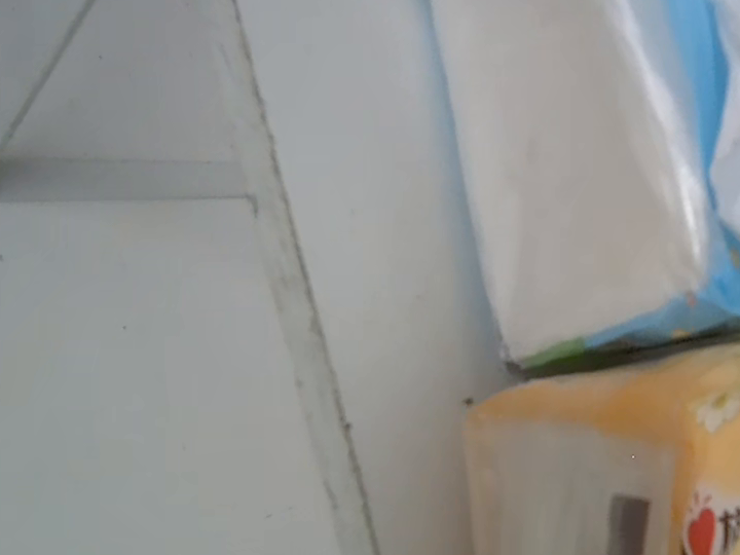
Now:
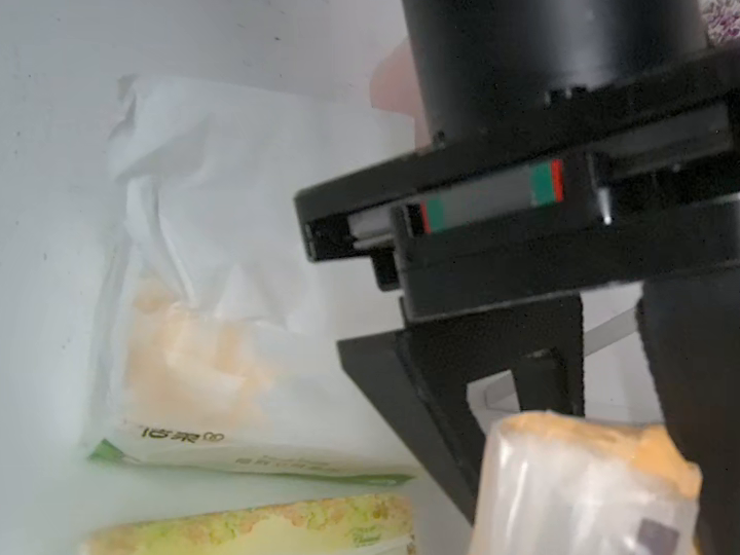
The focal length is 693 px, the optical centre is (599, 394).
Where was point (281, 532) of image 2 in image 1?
out of view
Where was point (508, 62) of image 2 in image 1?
out of view
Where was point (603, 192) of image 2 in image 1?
out of view
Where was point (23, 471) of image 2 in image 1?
out of view
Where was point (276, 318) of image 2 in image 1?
out of view
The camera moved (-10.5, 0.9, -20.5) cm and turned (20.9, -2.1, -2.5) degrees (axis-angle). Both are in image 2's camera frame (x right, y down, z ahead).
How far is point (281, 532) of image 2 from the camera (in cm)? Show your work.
Match in image 1: out of view, so can't triangulate
Depth ≈ 25.6 cm
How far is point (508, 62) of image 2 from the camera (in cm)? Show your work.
Match in image 1: out of view, so can't triangulate
Depth ≈ 12.5 cm
